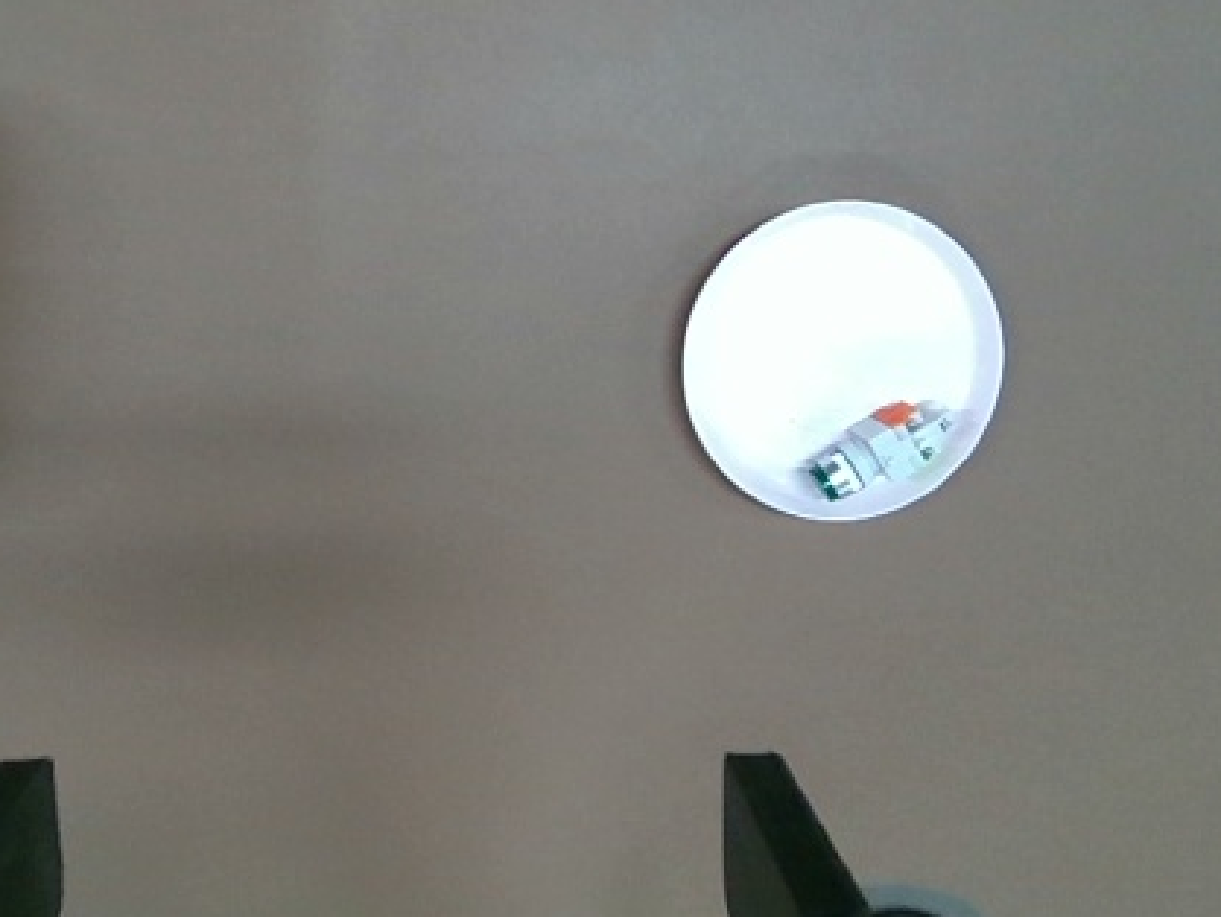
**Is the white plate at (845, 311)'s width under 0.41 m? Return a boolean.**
true

